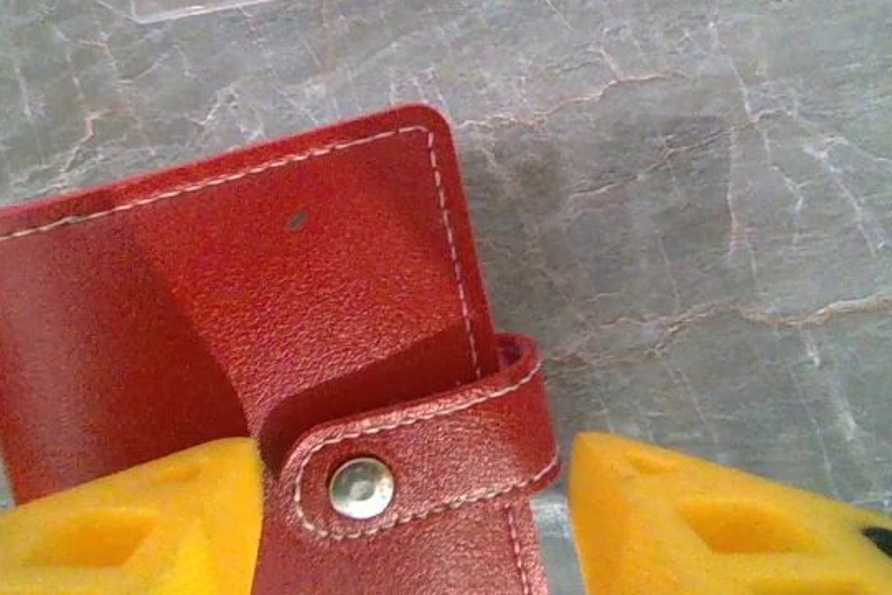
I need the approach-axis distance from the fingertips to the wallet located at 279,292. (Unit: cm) 1 cm more.
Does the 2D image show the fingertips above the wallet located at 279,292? No.
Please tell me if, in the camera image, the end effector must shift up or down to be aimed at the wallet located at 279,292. Needs to go up.
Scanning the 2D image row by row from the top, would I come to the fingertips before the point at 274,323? No.
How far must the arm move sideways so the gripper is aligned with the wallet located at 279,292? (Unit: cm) Maybe 2 cm to the left.
